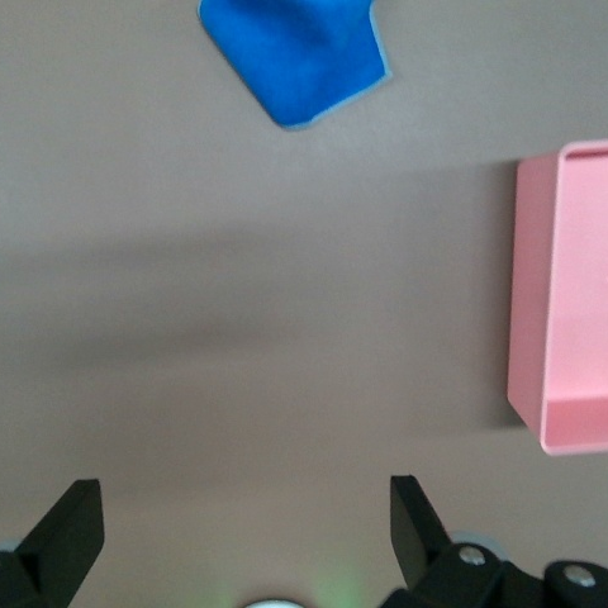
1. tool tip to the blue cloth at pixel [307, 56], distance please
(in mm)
About 447 millimeters.
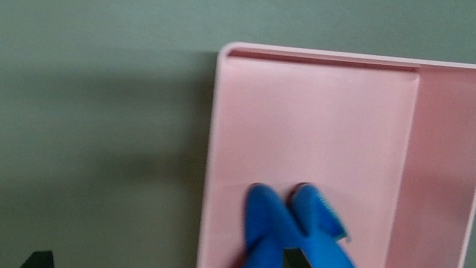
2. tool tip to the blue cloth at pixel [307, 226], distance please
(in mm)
About 243 millimeters.
